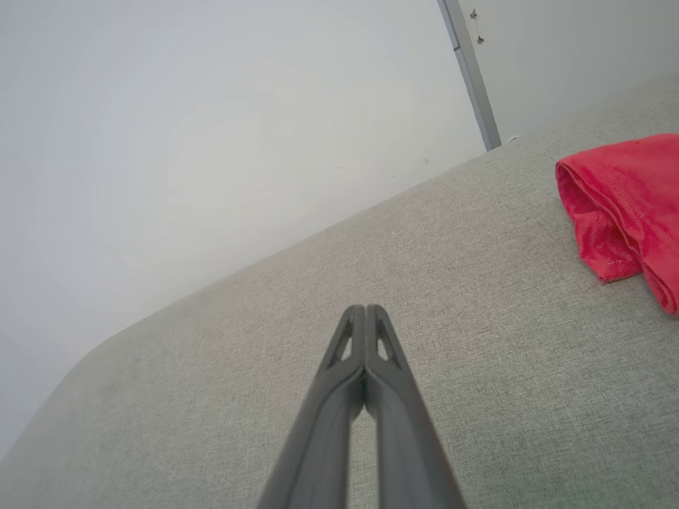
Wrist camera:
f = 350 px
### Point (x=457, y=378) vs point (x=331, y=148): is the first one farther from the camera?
No.

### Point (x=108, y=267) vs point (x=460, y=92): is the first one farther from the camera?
Yes.

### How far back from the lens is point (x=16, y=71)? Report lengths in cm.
Approx. 53.1 cm.

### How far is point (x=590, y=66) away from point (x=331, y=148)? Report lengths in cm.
Approx. 50.1 cm.

